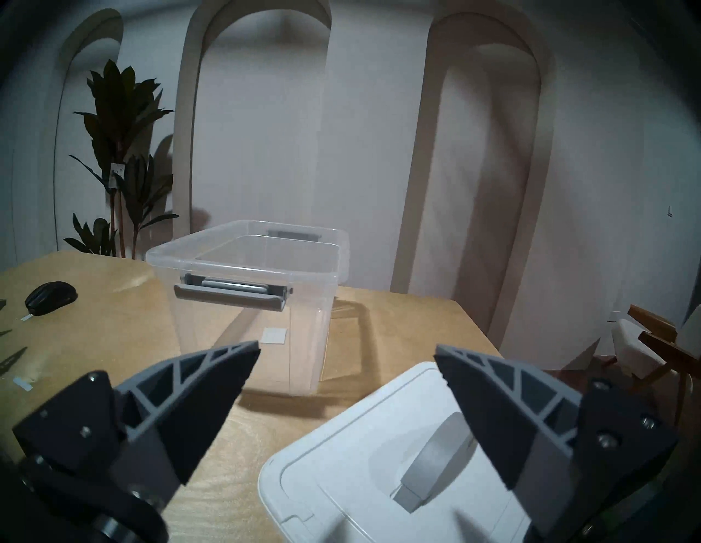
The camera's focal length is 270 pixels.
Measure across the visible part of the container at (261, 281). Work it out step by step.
True size ≈ 16.3 cm
Opposite edges: (167, 294), (330, 314)
Size in pixels = sqrt((330 - 167)^2 + (314 - 294)^2) = 164 px
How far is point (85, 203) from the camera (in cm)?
156.8
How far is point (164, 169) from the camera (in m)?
1.368
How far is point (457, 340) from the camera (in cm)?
48.1
